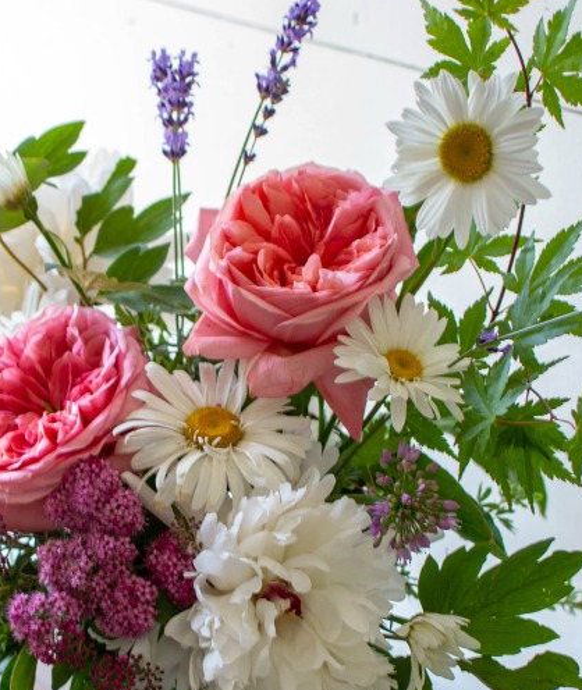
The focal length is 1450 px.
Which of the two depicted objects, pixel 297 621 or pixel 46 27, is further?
pixel 46 27

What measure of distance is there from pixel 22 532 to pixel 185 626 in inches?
4.2

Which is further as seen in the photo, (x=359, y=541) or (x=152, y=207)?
(x=152, y=207)

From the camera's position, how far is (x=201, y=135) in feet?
3.92

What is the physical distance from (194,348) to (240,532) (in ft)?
0.31

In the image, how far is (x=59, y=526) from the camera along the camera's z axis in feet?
2.26

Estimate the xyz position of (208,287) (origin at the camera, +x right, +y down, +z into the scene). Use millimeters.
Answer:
(-39, -27, 684)

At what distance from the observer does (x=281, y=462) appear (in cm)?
68

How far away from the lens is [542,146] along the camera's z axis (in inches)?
36.9

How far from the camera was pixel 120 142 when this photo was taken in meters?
1.29

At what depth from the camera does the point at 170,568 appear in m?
0.67

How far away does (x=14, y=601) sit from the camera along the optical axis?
27.2 inches

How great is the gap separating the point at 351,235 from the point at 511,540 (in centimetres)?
41

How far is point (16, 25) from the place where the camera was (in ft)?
4.56

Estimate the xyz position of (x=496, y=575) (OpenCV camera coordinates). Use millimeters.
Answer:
(103, 115, 728)

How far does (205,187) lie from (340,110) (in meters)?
0.17

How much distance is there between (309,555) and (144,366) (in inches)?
5.3

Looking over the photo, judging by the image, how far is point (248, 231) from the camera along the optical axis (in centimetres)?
69

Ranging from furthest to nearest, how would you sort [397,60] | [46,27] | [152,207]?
[46,27] → [397,60] → [152,207]

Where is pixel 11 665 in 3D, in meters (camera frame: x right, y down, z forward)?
(-0.14, 0.17, 0.74)

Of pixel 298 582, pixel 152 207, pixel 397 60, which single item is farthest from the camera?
pixel 397 60

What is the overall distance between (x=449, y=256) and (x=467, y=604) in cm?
18

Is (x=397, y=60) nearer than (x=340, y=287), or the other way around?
(x=340, y=287)
